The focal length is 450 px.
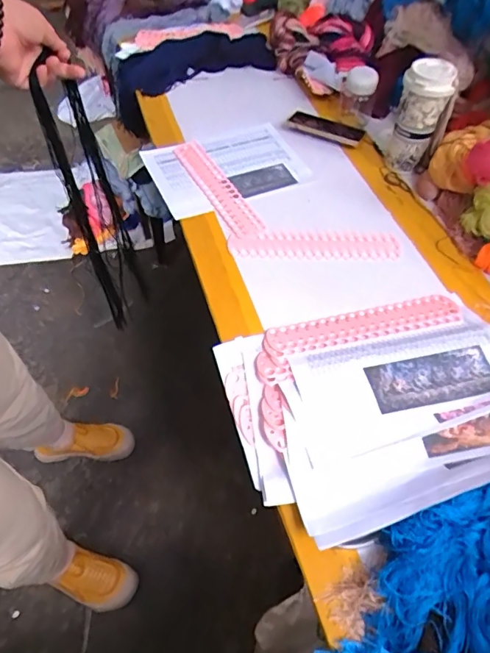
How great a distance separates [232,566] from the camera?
103.8 centimetres

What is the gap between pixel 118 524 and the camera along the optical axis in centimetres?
111.7

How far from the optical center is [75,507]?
1155 millimetres

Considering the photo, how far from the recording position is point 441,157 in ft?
2.75

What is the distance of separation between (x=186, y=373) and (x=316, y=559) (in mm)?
976

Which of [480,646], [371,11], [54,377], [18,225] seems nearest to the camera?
[480,646]

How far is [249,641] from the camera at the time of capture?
0.98 metres

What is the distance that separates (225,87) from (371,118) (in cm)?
38.4

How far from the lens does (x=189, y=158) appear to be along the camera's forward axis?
0.92 meters

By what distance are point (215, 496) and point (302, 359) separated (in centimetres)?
63.8

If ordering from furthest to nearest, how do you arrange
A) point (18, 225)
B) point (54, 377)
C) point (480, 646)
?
1. point (18, 225)
2. point (54, 377)
3. point (480, 646)

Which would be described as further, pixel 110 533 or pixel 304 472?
pixel 110 533

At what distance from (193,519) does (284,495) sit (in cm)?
66.0

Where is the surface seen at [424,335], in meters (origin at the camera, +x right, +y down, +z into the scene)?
(0.253, 0.013, 0.631)

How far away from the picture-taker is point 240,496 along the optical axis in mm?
1102

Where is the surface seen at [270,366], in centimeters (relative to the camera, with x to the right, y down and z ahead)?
(3.5, 5.5, 60.9)

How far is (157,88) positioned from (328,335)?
79.1 centimetres

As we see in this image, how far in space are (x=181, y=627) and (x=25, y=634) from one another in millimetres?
344

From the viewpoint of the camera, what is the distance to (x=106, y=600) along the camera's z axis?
1.00 metres

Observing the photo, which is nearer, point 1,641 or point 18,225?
point 1,641

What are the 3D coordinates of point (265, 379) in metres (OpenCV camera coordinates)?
(0.028, 0.072, 0.599)

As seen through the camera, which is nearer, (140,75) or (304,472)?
(304,472)

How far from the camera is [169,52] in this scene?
1.13 meters
